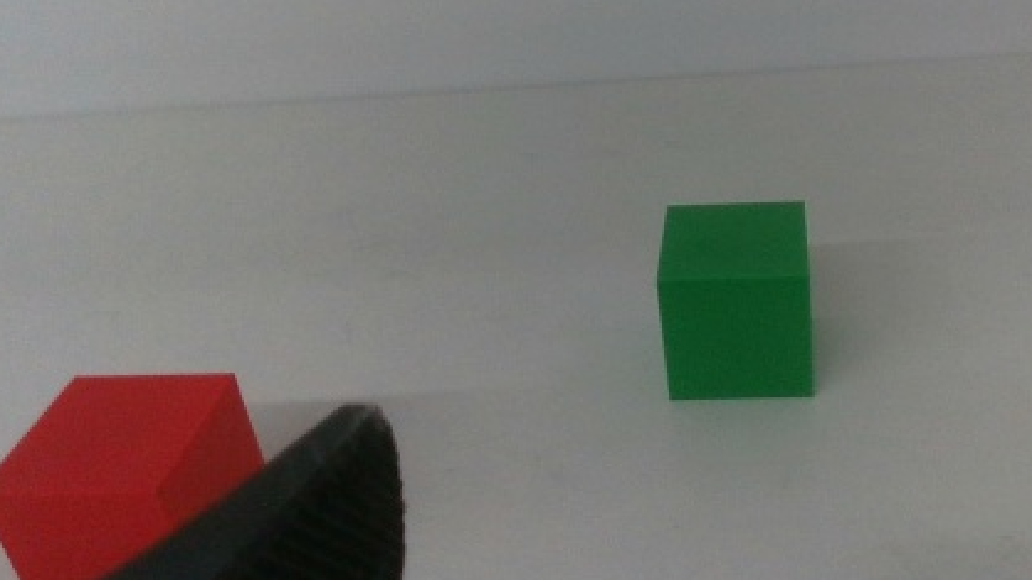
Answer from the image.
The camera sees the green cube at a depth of 0.375 m.
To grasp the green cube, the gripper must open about 0.048 m.
